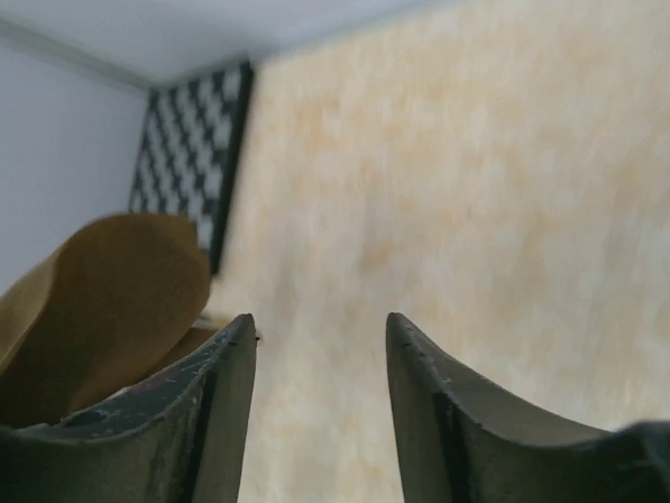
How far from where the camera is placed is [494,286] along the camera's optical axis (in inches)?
15.22

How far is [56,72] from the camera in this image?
2.654 feet

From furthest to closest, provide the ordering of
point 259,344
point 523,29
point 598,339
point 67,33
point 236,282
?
point 67,33, point 236,282, point 259,344, point 523,29, point 598,339

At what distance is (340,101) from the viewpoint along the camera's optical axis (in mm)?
549

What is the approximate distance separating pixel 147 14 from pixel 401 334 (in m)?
0.682

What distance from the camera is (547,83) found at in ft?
1.251

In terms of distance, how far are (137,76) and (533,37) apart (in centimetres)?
72.7

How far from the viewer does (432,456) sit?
0.251 ft

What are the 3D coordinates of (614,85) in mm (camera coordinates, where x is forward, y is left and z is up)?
(346, -200, 119)

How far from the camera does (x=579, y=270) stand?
1.128ft

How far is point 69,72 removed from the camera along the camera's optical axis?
821 mm

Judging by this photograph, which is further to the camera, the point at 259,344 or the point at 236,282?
the point at 236,282

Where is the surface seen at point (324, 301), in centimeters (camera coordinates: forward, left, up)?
(51.8, 1.1, -5.3)

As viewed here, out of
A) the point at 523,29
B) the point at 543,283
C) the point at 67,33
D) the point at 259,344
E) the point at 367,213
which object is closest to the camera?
the point at 543,283

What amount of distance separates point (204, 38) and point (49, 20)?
247 millimetres

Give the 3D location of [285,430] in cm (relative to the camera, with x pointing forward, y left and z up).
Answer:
(53.2, 5.4, -19.7)

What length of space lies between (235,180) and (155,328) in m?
0.388

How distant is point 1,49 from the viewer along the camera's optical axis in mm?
753

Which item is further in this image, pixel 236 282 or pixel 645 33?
pixel 236 282

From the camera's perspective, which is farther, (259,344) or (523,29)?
(259,344)

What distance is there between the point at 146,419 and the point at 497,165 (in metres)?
0.380

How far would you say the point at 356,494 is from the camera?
450mm

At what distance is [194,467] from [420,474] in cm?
4.0
